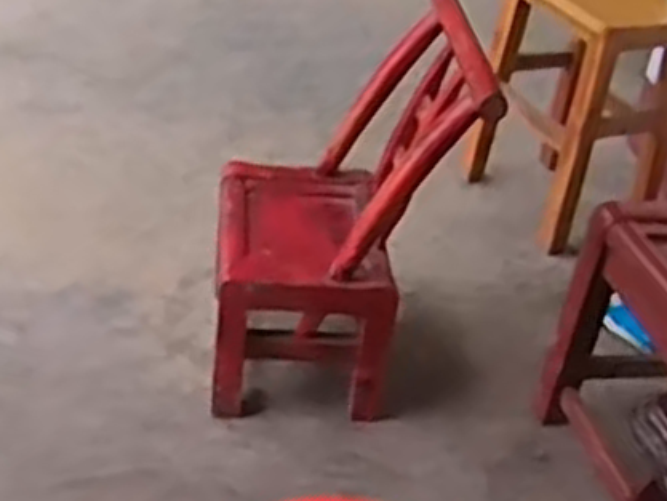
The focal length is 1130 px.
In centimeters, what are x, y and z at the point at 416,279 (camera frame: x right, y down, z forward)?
(13.7, 4.8, 186.0)

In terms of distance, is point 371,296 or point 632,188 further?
point 632,188

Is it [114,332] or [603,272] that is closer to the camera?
[603,272]

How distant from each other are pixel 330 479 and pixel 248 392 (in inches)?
8.53

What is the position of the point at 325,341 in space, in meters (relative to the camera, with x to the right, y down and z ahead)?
(-0.010, 0.123, 1.512)

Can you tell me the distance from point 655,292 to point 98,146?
1113 mm

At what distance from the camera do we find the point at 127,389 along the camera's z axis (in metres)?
1.59

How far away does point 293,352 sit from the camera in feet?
5.16

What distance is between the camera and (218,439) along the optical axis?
1.52 metres

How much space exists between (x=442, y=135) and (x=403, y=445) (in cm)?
43.1

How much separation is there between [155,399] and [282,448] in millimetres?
209

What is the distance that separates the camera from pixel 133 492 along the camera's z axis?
4.746ft

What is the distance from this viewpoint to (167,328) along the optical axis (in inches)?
68.40

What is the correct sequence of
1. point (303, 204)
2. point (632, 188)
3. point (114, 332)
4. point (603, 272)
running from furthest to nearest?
point (632, 188), point (114, 332), point (303, 204), point (603, 272)

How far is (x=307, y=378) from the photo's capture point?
1608mm

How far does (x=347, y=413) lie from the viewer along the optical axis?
5.157 feet

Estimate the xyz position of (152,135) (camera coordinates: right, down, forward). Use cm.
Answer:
(-32.1, -20.4, 205.3)

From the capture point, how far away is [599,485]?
143.3cm

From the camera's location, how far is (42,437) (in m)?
1.52

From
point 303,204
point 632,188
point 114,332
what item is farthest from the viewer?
point 632,188

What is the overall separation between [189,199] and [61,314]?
311 mm

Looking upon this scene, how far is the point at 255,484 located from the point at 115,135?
0.86 m
